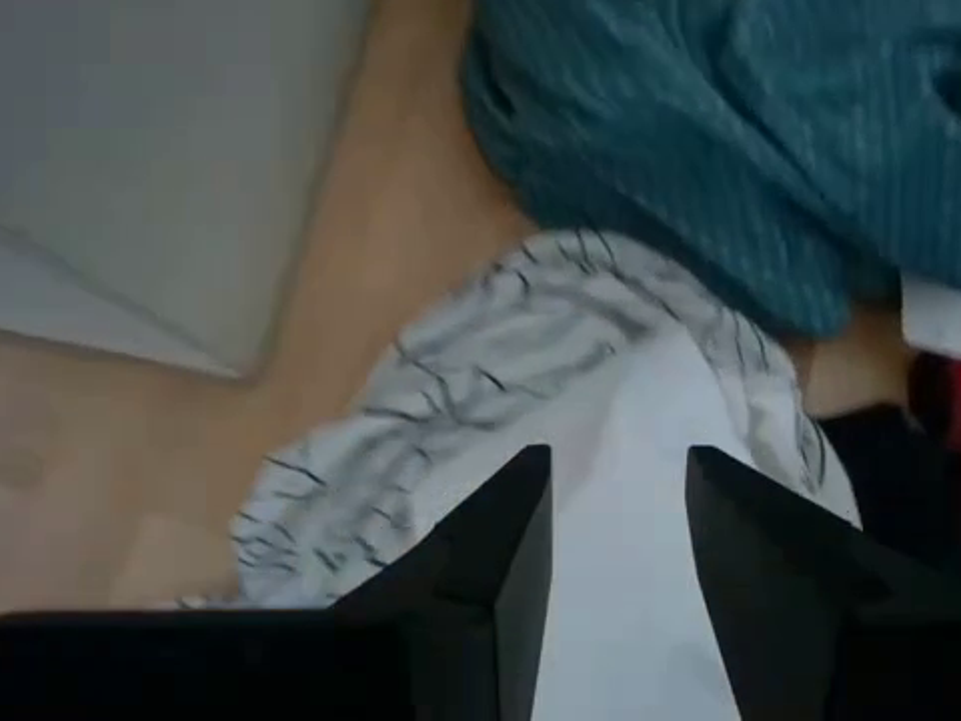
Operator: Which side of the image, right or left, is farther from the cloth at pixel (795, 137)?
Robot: left
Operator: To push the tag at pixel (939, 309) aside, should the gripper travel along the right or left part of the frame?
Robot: right
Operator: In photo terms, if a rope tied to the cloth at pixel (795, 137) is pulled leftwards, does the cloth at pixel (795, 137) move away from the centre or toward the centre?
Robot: toward the centre
